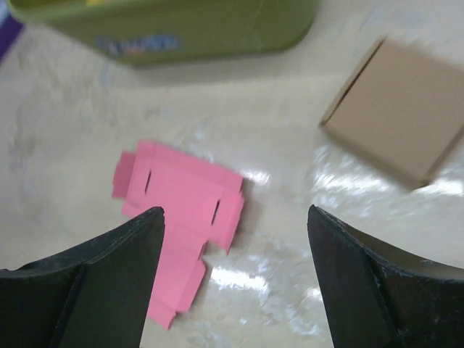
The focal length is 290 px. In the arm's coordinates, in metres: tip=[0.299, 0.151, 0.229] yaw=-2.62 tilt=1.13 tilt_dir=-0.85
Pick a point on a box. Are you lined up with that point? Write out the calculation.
Box: at (396, 112)
Where the gripper would land if lowered vertically: (307, 227)
Gap right in the picture ≈ 0.098 m
Gap up in the picture ≈ 0.099 m
Picture right, in the arm's axes = (cos(yaw), sin(yaw)) = (cos(-2.62), sin(-2.62)) = (-0.867, -0.498)
Picture up, in the arm's axes = (-sin(yaw), cos(yaw)) = (0.498, -0.867)
Move = gap right * picture right + gap up * picture up = 0.098 * (-0.867, -0.498) + 0.099 * (0.498, -0.867) = (-0.036, -0.135) m
Goal = tip + move = (0.299, 0.151) + (-0.036, -0.135) = (0.263, 0.016) m
Distance to move = sqrt((-0.036)^2 + (-0.135)^2) = 0.140 m
Lined up (within 0.02 m)? 0.140 >= 0.02, so no
